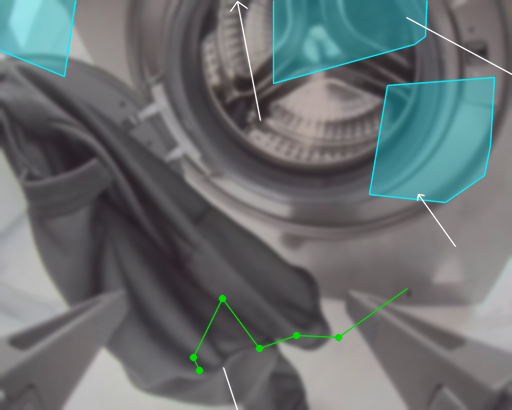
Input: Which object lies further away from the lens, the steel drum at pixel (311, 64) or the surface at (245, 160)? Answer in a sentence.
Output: The steel drum at pixel (311, 64) sits farther back.
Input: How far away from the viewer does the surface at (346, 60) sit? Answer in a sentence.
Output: The surface at (346, 60) sits about 41.8 centimeters away.
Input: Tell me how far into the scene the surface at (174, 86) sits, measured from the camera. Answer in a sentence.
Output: I'd say 28.1 centimeters.
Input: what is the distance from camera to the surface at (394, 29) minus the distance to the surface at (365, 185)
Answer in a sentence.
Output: It's 6.0 centimeters farther away.
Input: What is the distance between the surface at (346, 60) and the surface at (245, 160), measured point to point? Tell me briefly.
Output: 30.4 centimeters
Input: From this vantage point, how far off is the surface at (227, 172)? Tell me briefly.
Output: Around 37.0 centimeters.
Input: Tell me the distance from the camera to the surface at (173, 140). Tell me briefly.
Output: Roughly 35.5 centimeters from the viewpoint.
